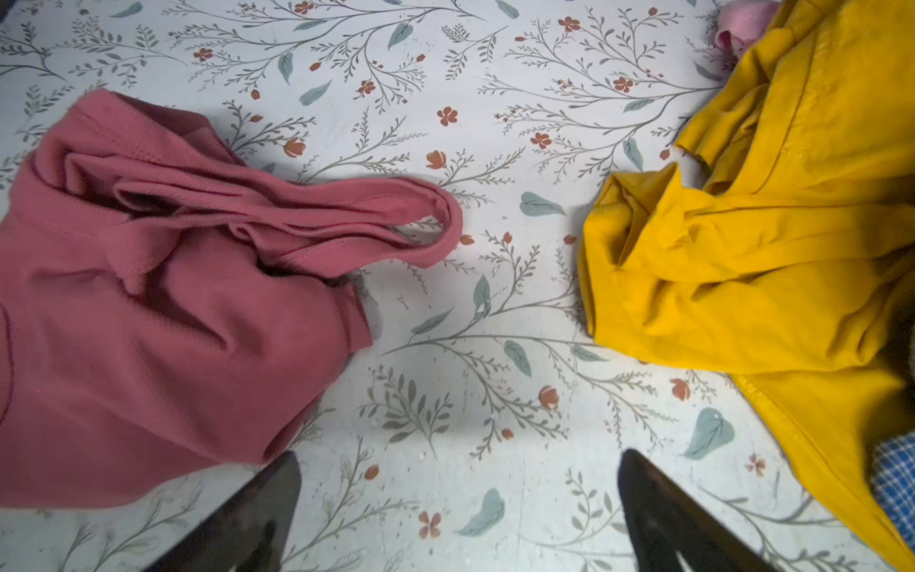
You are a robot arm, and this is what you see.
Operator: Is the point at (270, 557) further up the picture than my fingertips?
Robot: no
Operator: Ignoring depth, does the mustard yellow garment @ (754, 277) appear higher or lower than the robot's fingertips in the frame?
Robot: higher
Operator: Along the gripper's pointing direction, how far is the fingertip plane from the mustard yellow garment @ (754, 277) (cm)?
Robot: 11.8
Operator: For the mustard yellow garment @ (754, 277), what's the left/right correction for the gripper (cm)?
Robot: 18.8 right
